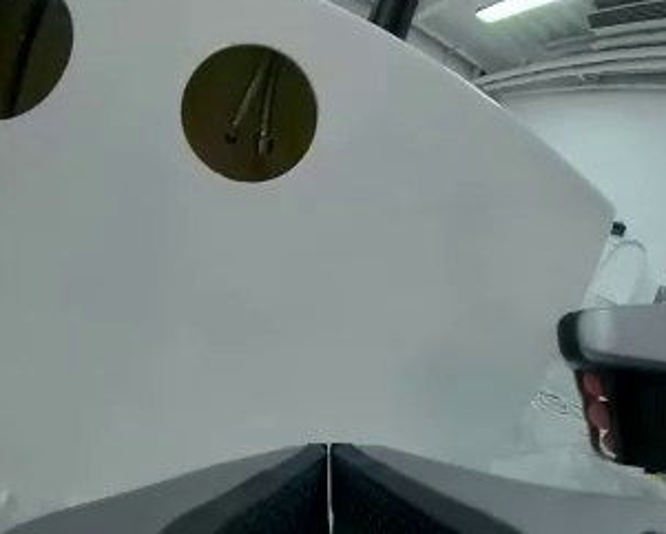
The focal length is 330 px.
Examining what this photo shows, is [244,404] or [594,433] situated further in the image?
[244,404]

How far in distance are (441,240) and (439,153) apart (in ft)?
0.296

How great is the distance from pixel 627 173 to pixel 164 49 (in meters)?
3.658

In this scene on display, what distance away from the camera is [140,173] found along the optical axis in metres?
0.232

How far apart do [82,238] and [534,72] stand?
4.392 m

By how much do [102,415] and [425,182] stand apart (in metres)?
0.396

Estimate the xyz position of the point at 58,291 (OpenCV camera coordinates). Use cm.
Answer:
(-22.7, 1.8, 23.0)

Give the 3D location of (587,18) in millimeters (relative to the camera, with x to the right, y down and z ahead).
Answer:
(2237, -2198, 2166)

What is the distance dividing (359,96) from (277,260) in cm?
16.1

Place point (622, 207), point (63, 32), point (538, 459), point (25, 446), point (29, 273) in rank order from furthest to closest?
point (622, 207), point (538, 459), point (25, 446), point (29, 273), point (63, 32)

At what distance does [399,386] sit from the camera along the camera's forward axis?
1.307 ft

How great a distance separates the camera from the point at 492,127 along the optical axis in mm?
333

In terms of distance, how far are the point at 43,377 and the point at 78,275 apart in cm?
11.2

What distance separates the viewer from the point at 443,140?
12.44 inches

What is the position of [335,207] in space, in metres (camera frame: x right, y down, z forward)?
(0.002, -0.054, 0.297)

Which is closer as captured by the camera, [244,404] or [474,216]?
[244,404]

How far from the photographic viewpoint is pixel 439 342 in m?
0.399

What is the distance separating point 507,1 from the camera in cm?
228.7

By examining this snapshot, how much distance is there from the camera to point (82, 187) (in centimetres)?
21.8

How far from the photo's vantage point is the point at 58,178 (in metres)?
0.208

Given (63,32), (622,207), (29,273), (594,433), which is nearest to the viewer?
(594,433)

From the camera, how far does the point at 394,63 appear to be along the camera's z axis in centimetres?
27.6

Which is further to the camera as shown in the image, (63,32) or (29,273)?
(29,273)
